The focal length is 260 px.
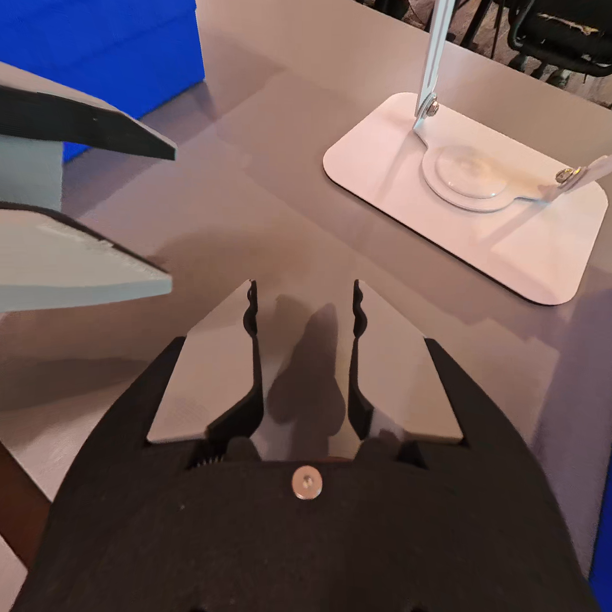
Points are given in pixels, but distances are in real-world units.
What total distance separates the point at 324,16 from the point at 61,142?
16.50 inches

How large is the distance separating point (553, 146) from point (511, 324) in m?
0.221

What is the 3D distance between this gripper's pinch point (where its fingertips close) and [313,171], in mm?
129

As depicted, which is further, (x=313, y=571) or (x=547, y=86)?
(x=547, y=86)

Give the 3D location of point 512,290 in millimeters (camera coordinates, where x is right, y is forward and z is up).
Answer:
(154, 192, 12)

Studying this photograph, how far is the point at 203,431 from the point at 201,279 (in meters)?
0.135

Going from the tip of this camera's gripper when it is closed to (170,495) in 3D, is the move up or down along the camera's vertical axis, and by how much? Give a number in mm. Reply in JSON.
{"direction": "down", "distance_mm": 50}

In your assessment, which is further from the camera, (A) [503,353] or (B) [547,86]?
(B) [547,86]

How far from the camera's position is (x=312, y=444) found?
0.469 ft

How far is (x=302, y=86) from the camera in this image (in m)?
0.276

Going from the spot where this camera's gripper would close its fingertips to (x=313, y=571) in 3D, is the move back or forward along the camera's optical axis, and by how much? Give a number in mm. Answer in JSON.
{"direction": "back", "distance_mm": 113}

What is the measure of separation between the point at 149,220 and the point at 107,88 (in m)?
0.112

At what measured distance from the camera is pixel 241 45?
0.983ft

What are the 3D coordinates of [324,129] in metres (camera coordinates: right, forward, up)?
(0.018, 0.250, 0.172)

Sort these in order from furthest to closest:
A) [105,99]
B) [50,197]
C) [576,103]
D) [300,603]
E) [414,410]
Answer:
[576,103] → [105,99] → [50,197] → [414,410] → [300,603]

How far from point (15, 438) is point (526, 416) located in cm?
28.8

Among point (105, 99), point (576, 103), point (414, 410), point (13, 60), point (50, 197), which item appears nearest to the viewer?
point (414, 410)

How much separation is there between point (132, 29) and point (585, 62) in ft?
6.030

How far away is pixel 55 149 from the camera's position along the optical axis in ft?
0.319

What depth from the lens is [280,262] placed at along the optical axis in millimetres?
189

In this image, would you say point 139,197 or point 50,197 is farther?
point 139,197

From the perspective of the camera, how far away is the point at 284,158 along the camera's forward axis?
0.758ft

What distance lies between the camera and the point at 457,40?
6.203 ft

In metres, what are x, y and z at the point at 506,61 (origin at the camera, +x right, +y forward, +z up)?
(1.435, 1.837, 1.752)

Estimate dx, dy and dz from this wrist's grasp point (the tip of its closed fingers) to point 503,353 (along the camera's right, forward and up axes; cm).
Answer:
(13.2, 1.9, -4.6)

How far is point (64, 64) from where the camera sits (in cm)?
17.4

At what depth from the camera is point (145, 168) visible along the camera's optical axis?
215mm
